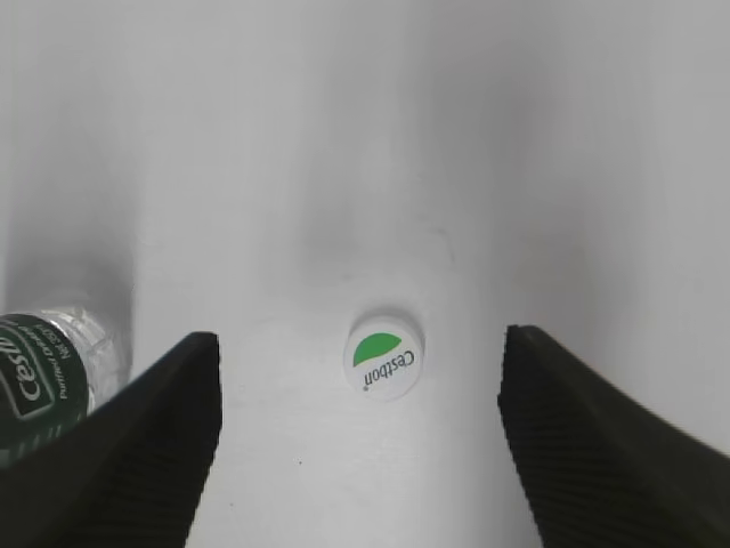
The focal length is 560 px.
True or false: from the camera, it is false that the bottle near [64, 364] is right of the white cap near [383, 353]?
True
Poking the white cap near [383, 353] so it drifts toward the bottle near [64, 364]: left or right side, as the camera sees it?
Right
